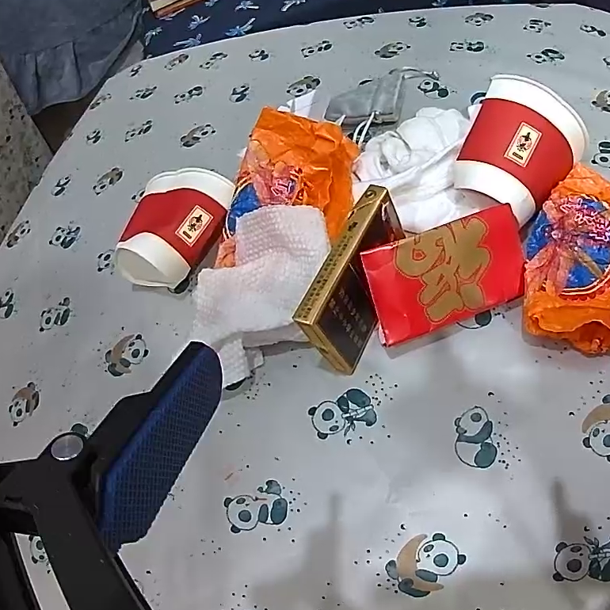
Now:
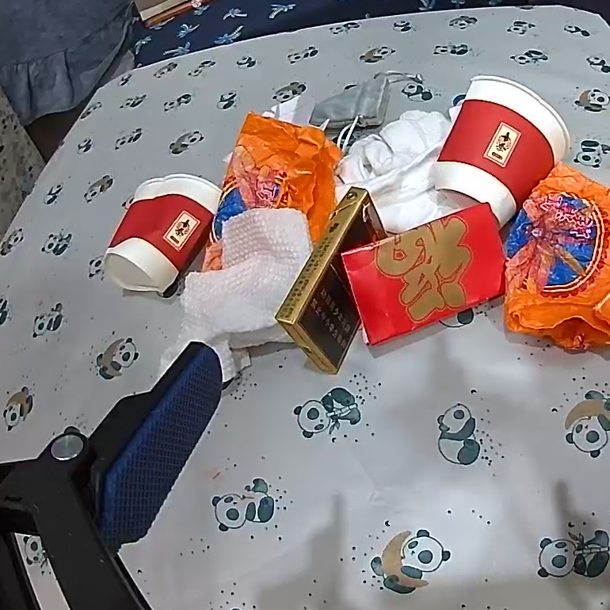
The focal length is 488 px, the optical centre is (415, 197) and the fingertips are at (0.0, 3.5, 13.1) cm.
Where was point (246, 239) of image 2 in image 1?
[261, 236]
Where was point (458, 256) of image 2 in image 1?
[478, 257]
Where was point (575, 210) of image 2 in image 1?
[595, 212]
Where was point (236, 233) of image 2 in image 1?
[251, 229]
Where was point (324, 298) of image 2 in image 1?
[342, 298]
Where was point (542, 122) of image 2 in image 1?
[562, 122]
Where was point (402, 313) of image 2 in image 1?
[421, 314]
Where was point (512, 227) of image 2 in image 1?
[532, 228]
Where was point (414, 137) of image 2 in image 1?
[432, 135]
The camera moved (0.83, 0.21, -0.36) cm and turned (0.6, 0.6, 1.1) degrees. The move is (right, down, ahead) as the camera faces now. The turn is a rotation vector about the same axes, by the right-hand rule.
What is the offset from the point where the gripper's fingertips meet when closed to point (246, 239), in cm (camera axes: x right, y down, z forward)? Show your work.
Same point in image 1: (261, 236)
Lens distortion: too large to triangulate
Depth ≈ 29.4 cm
Right of the camera ≈ -10.6 cm
Down from the camera ≈ 2.6 cm
Offset = (right, down, depth) - fingertips = (-10.6, 2.6, 29.4) - (0.0, 3.5, 13.1) = (-10.6, -0.9, 16.3) cm
Between the fingers? no
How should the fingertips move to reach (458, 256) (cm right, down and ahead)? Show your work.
Same point in image 1: (478, 257)
Lens distortion: small
With the camera's turn undone = (478, 257) rotated by (-0.6, -0.6, -1.1) degrees = (474, 261)
Shift in x = 474 - 458 = 16 px
Pixels from centre = 474 - 415 = 59 px
Depth = (focal length * move right - pixels from centre * move ahead) / shift = (488 * 0.83 - 59 * (-0.36)) / 16 = (405.04 - (-21.24)) / 16 = 426.28 / 16 = 26.6 cm
Right of the camera = (x - centre x) * depth / focal length = (458 - 415) * 26.6 / 488 = 2.3 cm
Down from the camera = (y - centre y) * depth / focal length = (256 - 197) * 26.6 / 488 = 3.2 cm
Offset = (right, down, depth) - fingertips = (2.3, 3.2, 26.6) - (0.0, 3.5, 13.1) = (2.3, -0.3, 13.5) cm
Between the fingers? no
